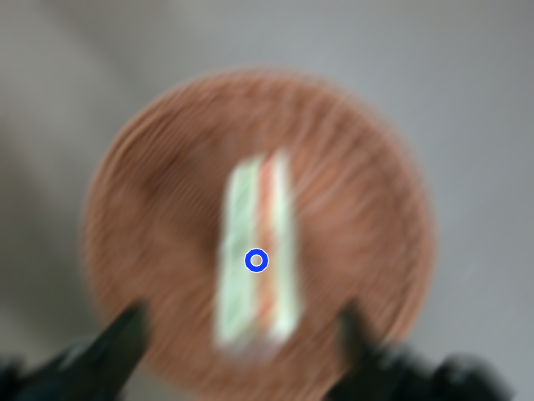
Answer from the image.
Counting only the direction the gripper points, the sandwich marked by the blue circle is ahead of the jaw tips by 6.1 cm.
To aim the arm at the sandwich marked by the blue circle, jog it 0.4 cm right and 0.4 cm up.
